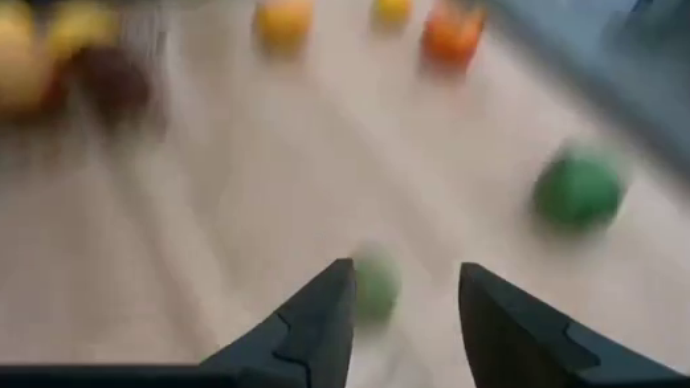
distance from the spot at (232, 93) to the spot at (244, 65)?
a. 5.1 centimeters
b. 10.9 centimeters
a. 5.1 centimeters
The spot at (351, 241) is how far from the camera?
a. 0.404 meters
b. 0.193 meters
a. 0.404 meters
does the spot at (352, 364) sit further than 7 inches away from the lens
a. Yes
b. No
a. Yes
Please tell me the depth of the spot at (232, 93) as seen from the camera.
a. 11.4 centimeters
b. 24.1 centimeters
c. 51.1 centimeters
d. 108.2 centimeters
c. 51.1 centimeters
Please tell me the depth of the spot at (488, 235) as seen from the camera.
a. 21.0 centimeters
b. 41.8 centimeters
b. 41.8 centimeters
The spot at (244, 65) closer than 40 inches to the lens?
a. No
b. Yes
b. Yes
